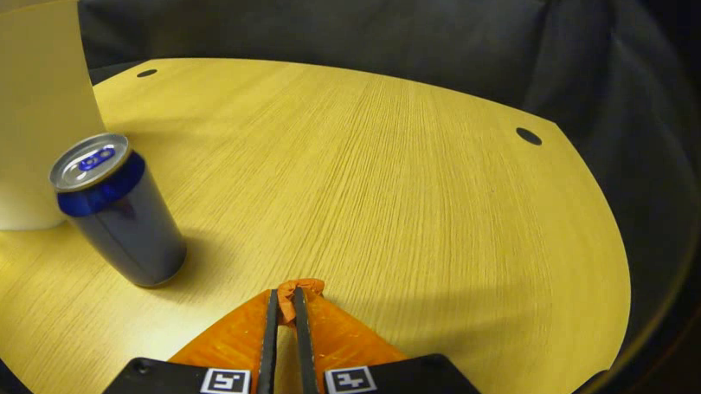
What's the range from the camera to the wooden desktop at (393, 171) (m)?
0.279 metres

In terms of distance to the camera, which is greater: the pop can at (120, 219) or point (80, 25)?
point (80, 25)

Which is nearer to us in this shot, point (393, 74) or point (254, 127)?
point (254, 127)

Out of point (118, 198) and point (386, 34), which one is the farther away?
point (386, 34)

